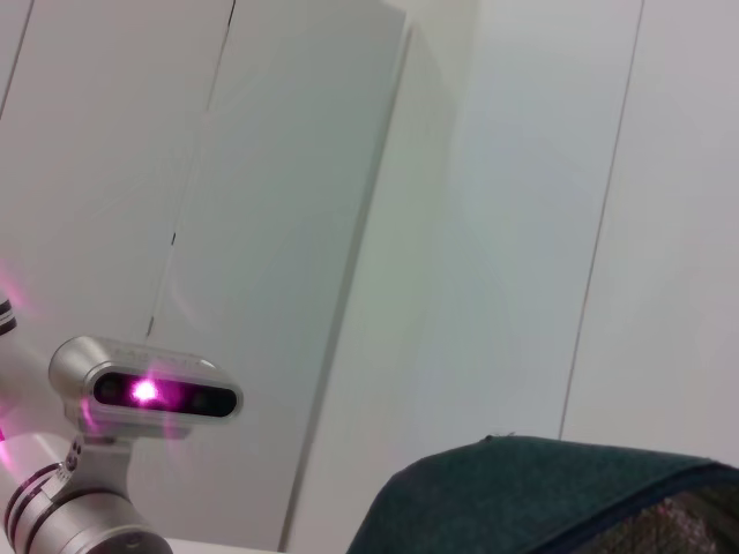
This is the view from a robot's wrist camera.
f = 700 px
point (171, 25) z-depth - 127.7 cm
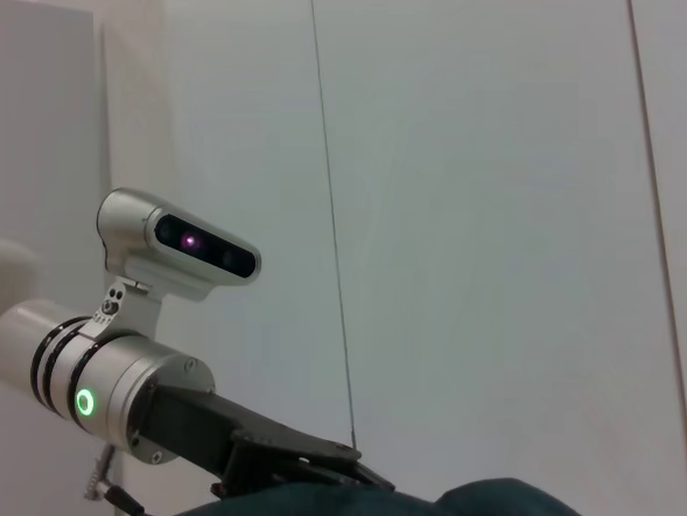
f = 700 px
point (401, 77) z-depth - 64.8 cm
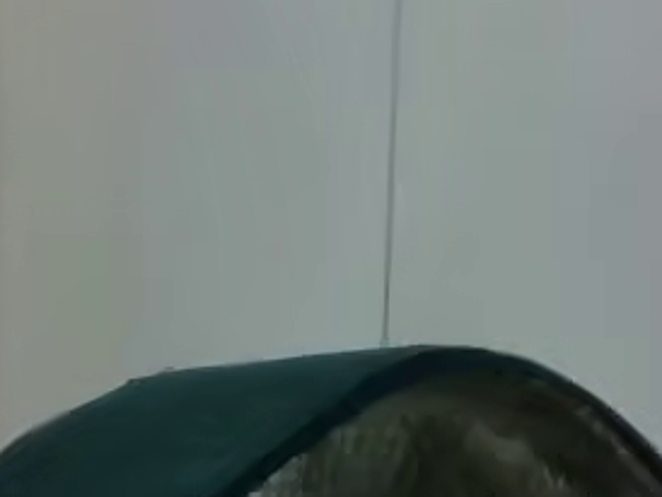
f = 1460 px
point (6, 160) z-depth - 130.0 cm
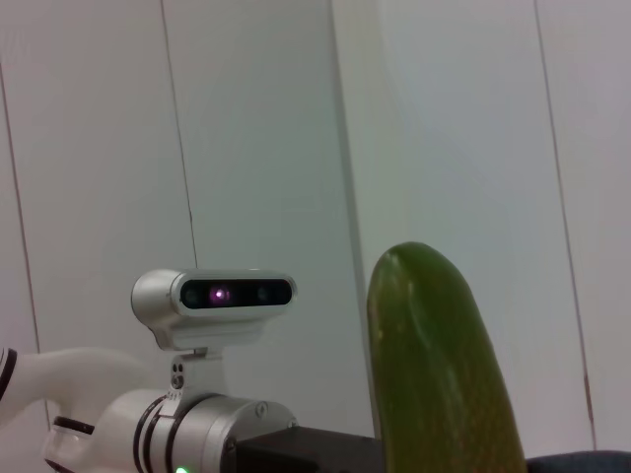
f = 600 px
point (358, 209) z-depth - 116.0 cm
